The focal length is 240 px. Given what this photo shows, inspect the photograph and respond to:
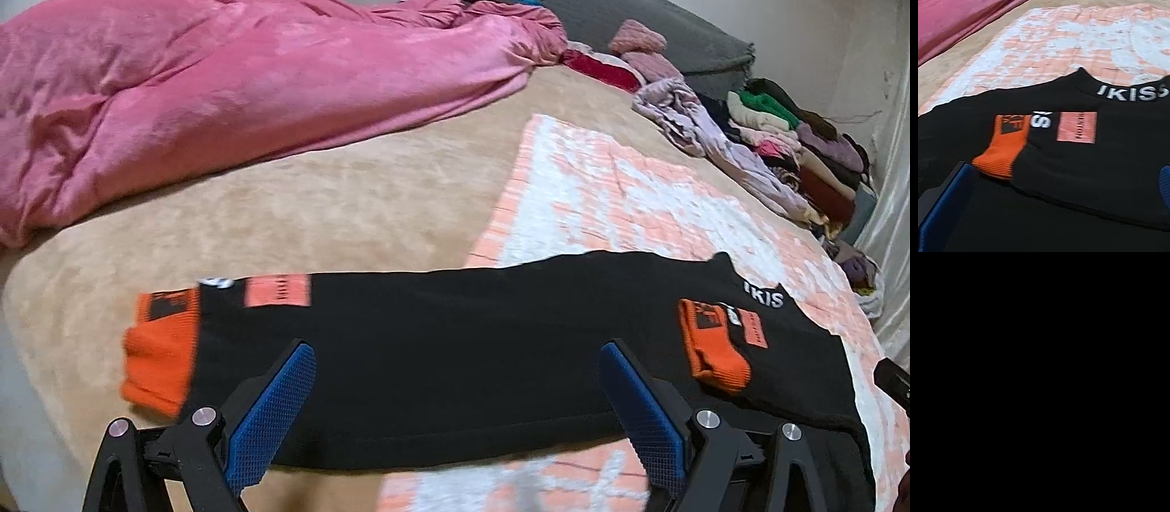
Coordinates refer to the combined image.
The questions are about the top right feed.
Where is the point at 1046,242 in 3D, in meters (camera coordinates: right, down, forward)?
(0.001, 0.102, 0.189)

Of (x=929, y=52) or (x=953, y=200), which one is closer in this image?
(x=953, y=200)

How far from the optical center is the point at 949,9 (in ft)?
1.97

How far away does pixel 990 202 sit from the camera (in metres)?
0.23

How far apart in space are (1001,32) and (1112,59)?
32.6 cm

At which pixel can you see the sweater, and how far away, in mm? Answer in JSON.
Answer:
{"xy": [1146, 155], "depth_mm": 227}

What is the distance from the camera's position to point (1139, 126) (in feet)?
0.83

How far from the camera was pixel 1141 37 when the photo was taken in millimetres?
419

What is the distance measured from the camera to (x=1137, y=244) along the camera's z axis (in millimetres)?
170

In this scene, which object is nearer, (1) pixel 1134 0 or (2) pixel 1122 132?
(2) pixel 1122 132

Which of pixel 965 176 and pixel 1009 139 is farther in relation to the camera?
pixel 1009 139

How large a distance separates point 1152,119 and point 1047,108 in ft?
0.42

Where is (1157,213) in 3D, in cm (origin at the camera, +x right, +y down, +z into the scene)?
(9.7, 7.9, 18.3)

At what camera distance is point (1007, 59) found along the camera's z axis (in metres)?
0.46

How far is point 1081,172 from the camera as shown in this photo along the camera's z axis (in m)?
0.23

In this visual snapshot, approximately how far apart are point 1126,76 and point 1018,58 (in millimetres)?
218

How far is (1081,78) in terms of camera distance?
0.32 metres

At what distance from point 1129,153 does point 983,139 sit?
17.2cm
